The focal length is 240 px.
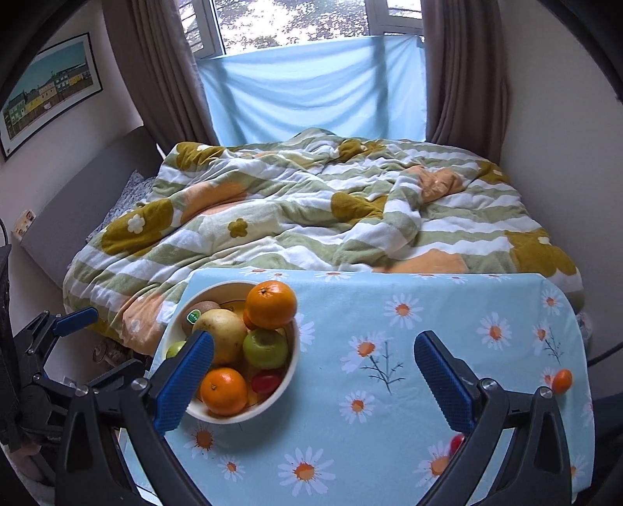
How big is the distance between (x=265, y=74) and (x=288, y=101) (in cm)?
22.7

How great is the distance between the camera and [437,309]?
0.29 metres

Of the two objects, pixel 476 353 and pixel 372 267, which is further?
pixel 372 267

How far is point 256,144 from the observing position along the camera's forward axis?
3.899 ft

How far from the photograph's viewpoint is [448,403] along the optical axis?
6.9 centimetres

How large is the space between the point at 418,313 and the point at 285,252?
399 mm

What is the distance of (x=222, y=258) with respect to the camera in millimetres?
695

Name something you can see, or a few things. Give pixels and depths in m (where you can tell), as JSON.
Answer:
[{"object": "red cherry tomato", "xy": [456, 442], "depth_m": 0.170}, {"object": "small orange fruit", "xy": [562, 382]}, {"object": "small table", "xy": [428, 311], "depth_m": 0.296}, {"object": "striped floral duvet", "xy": [312, 210], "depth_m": 0.709}, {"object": "cream bowl", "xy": [294, 350], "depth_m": 0.256}]

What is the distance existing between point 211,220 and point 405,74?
1259 millimetres

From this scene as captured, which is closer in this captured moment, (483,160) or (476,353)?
(476,353)

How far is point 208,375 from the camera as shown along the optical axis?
233 millimetres

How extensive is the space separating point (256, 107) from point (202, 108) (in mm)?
334

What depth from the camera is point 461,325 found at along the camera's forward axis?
0.893ft

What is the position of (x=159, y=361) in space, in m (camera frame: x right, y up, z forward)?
(-0.235, -0.147, 0.293)

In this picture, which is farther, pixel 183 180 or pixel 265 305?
pixel 183 180

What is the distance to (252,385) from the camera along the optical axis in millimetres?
239

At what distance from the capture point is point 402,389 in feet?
0.78

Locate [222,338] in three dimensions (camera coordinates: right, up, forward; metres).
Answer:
(-0.099, -0.080, 0.243)
